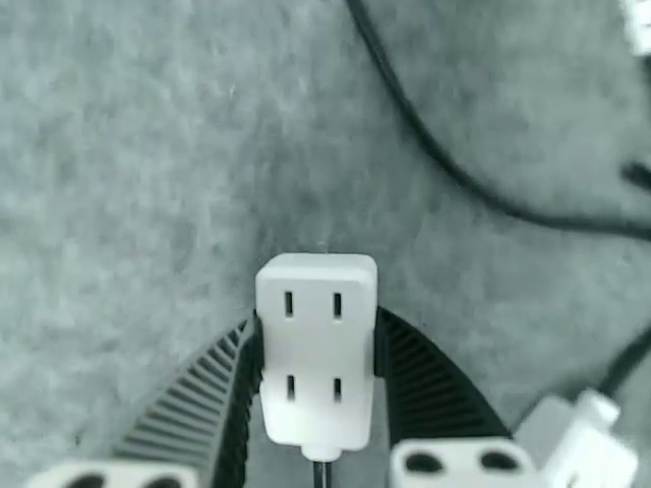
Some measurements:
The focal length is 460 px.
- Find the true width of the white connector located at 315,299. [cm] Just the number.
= 2.7
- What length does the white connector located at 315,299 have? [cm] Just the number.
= 5.7
